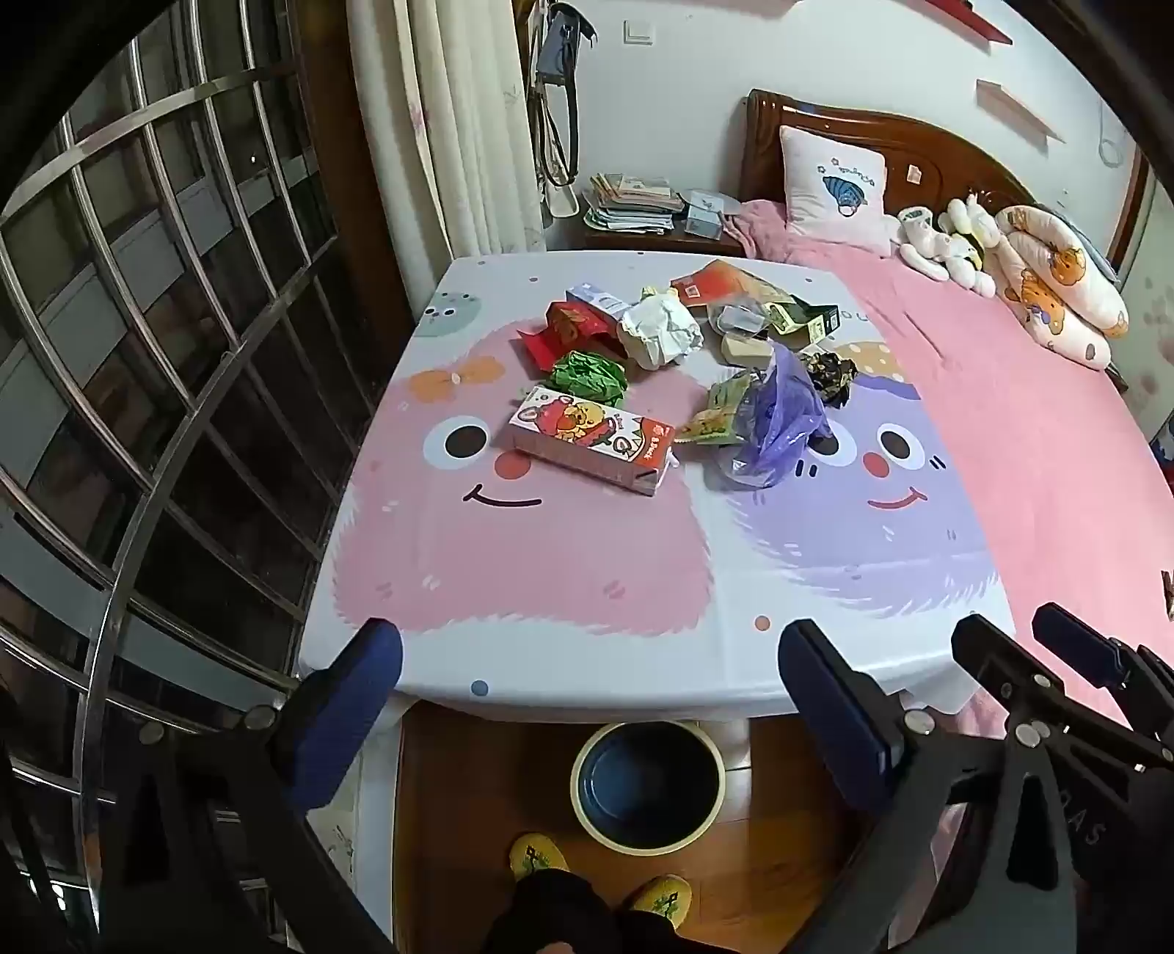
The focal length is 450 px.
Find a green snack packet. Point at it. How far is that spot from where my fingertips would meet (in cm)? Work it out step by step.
Where the fingertips would meet: pixel (584, 612), depth ~ 13.1 cm
Green snack packet: pixel (588, 376), depth ~ 42.3 cm
Forward = object depth - fingertip depth = 42.3 - 13.1 = 29.2 cm
Right of the fingertips ~ 0.4 cm
Down from the fingertips ~ -14.9 cm
Total distance = sqrt(forward**2 + right**2 + down**2) = sqrt(29.2**2 + 0.4**2 + (-14.9)**2) = 32.8 cm
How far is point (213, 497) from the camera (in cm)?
43.3
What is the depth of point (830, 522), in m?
0.36
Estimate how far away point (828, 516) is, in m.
0.36
